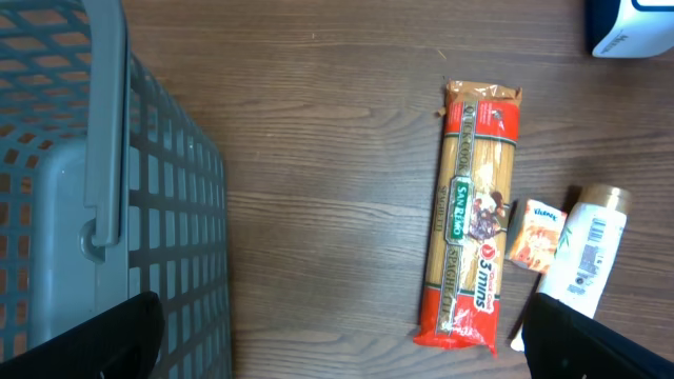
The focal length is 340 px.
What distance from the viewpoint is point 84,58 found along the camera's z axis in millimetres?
284

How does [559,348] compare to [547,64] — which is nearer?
[559,348]

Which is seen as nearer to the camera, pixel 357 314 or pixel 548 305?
pixel 548 305

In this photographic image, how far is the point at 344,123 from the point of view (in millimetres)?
444

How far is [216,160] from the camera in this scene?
1.269 ft

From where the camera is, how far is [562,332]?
75 millimetres

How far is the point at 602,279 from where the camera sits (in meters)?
0.371

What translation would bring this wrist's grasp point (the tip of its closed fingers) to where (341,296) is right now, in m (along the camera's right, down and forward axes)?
(0.005, 0.096, 0.324)

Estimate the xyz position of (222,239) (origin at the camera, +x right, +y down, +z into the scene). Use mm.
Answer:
(-134, 57, 397)

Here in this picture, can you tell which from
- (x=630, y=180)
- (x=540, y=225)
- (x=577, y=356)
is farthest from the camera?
(x=630, y=180)

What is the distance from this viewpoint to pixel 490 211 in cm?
38.8

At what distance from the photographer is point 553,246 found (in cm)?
38.3

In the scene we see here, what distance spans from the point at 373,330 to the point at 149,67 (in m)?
0.456

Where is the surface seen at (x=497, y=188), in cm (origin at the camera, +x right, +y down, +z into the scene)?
(18.3, -0.2, 39.4)

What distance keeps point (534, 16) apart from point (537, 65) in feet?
0.228

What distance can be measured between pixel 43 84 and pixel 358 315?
15.76 inches

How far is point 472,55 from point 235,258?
404 mm

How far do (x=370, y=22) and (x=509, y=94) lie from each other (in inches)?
8.00

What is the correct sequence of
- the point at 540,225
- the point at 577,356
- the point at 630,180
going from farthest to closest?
the point at 630,180, the point at 540,225, the point at 577,356

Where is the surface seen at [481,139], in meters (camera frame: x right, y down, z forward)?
(0.168, -0.060, 0.400)

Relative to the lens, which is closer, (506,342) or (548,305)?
(548,305)

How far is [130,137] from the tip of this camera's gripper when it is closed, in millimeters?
166

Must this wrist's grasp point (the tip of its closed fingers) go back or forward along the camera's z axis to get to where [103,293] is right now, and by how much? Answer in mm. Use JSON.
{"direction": "forward", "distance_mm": 71}

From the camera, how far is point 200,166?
32.6 centimetres

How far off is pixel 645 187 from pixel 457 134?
0.245 metres

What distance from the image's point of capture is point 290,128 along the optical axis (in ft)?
1.466

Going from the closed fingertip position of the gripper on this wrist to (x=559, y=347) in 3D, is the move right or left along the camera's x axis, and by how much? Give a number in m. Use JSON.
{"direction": "right", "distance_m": 0.051}
